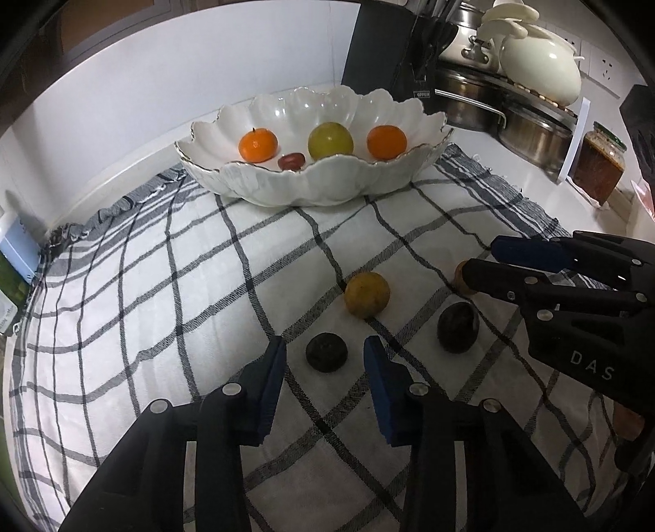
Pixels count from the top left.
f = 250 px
Which is closer to the camera if you compare the yellow fruit at pixel (367,295) and the white scalloped bowl at pixel (328,188)?
yellow fruit
Does the small dark fruit at pixel (326,352) appear closer to the camera than the spot at (322,312) in this picture? Write 1 for yes and 0 for no.
1
What's the depth of the spot at (335,452) in this frame in inches? Just the number.
4.0
Nearer to camera: the spot at (308,226), or the spot at (264,291)?
spot at (264,291)
What's the depth of the spot at (427,319) in this frame in inches? Just the number.
5.6
Looking at this photo, would you say the spot at (389,351) is nearer to the camera than the spot at (319,300)? Write 1 for yes and 0 for no.
1
Find the real distance, not the image one, between the yellow fruit at pixel (367,295) and the small dark fruit at pixel (326,352). Use inches. Just the number.
1.5
Kindly provide the distance between the spot at (308,226) and the white scalloped bowl at pixel (328,188). Use inches. Just the number.
1.8
